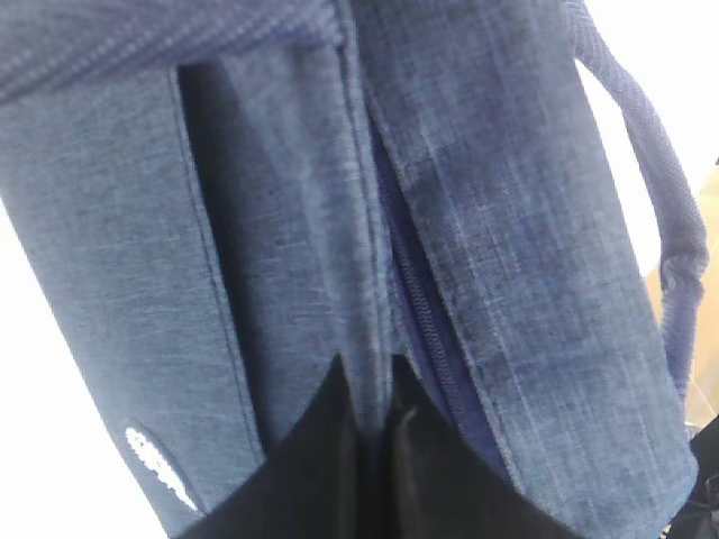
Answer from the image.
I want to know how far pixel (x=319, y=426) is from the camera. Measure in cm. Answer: About 8.8 cm
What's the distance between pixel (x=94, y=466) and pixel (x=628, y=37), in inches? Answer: About 16.3 in
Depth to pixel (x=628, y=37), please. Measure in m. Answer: About 0.390 m
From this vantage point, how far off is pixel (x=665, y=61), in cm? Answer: About 41.6 cm
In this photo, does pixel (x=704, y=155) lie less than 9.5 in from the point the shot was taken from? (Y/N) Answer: N
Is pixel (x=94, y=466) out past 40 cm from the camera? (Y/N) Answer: N
